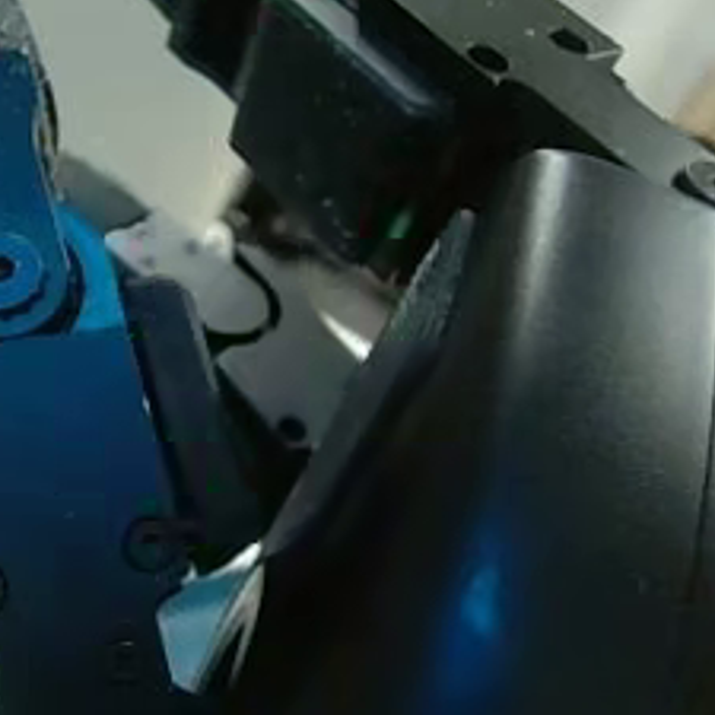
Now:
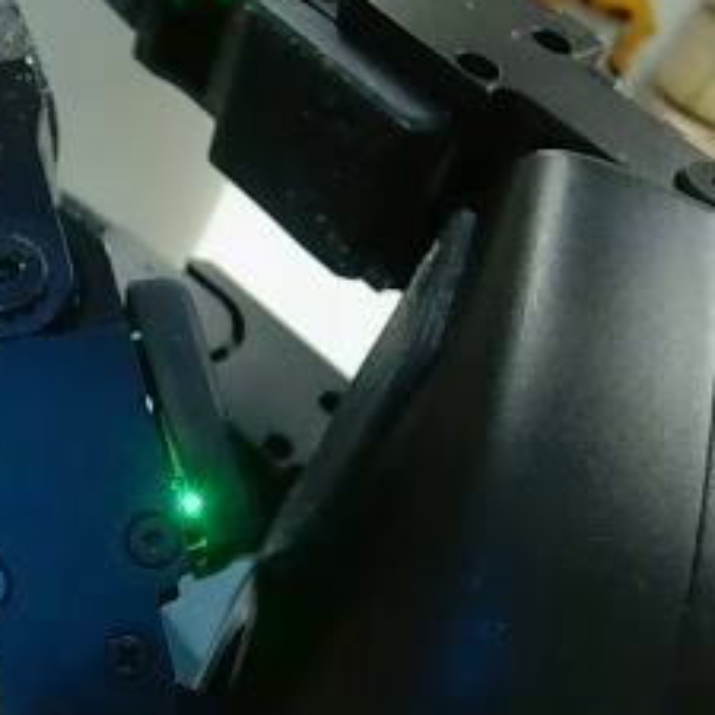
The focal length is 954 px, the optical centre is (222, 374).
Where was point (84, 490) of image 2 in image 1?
moved
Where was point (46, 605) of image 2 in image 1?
on the gripper
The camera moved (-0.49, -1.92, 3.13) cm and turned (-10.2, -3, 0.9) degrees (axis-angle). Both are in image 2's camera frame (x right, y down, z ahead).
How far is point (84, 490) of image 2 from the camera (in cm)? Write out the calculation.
Same point in image 1: it moved, so can't triangulate
Estimated depth ~ 7.5 cm
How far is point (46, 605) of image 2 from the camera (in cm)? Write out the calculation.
Same point in image 1: it moves with the camera, so can't triangulate
Estimated depth ~ 7.3 cm
